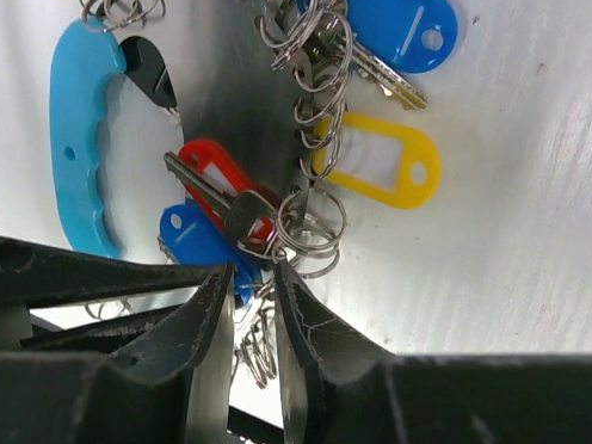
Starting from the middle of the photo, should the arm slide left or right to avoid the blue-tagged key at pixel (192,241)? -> right
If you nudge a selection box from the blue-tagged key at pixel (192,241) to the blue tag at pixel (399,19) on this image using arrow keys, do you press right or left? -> right
